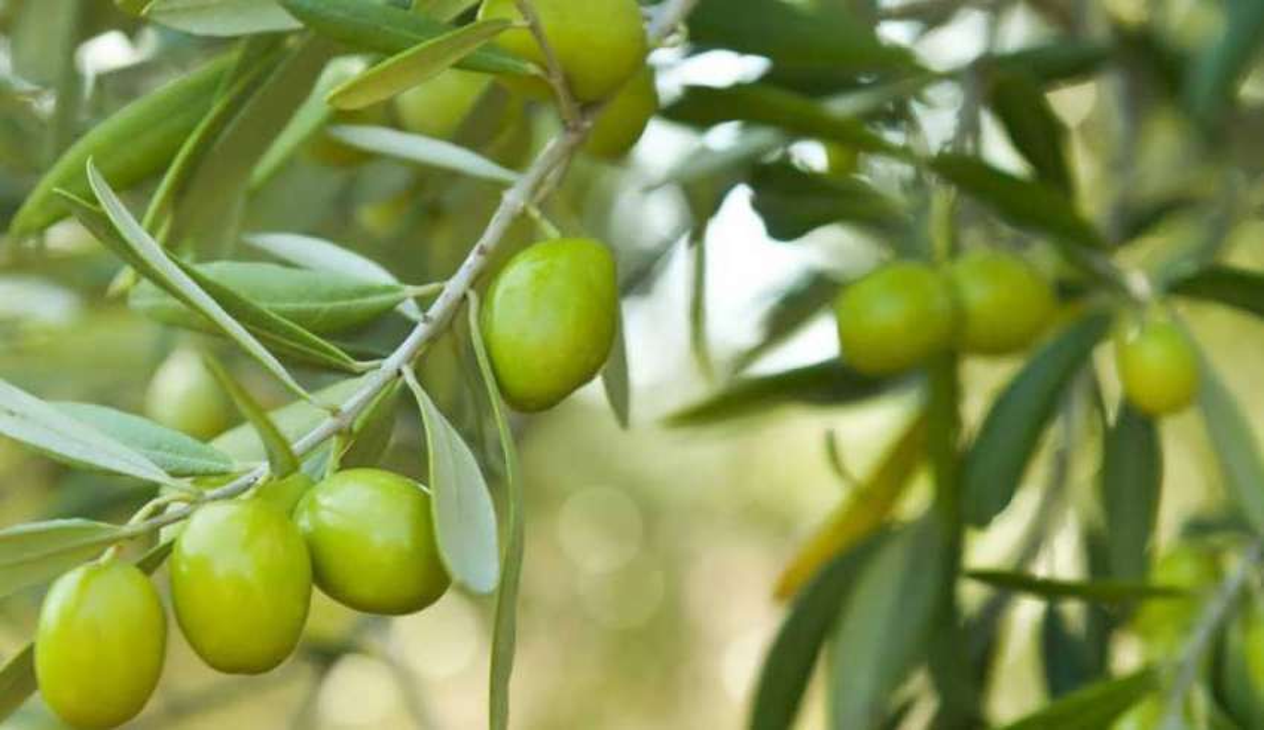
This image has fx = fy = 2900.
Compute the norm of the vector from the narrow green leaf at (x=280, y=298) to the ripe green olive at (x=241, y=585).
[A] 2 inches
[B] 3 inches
B
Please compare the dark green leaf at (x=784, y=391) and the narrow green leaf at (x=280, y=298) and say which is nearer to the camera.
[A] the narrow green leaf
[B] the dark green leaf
A
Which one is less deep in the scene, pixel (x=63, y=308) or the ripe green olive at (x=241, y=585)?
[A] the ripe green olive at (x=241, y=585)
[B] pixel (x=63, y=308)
A
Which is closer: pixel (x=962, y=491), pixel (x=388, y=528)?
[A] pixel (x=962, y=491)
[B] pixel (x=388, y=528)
B
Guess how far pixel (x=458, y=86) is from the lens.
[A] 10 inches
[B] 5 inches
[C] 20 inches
C
